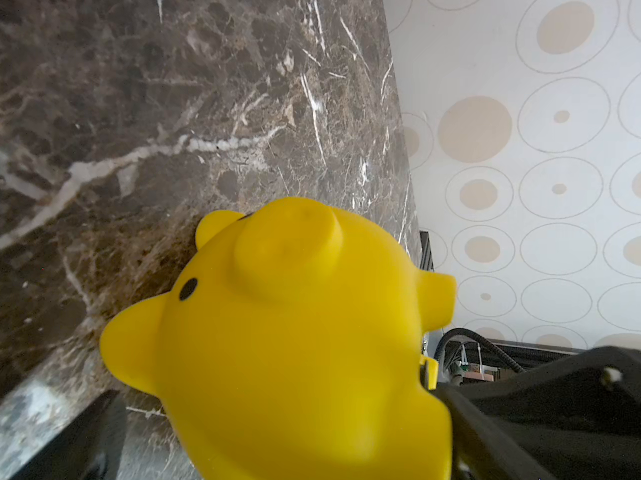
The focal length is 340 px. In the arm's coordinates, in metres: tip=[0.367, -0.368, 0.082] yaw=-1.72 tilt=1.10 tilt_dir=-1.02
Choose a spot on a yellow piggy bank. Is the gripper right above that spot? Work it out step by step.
Yellow piggy bank: pixel (275, 352)
Going straight down, the gripper lands at: (279, 407)
Gap right in the image ~ -0.013 m
Gap up in the image ~ 0.017 m
Image right, in the arm's axes = (cos(yaw), sin(yaw)) = (cos(-1.72), sin(-1.72)) = (-0.149, -0.989)
Image up, in the arm's axes = (-sin(yaw), cos(yaw)) = (0.989, -0.149)
Move = gap right * image right + gap up * image up = -0.013 * (-0.149, -0.989) + 0.017 * (0.989, -0.149) = (0.019, 0.010) m
Target = tip + move = (0.367, -0.368) + (0.019, 0.010) = (0.386, -0.358) m
Length of the move = sqrt(0.019**2 + 0.010**2) = 0.021 m
Lined up (within 0.02 m)? 0.021 >= 0.02, so no
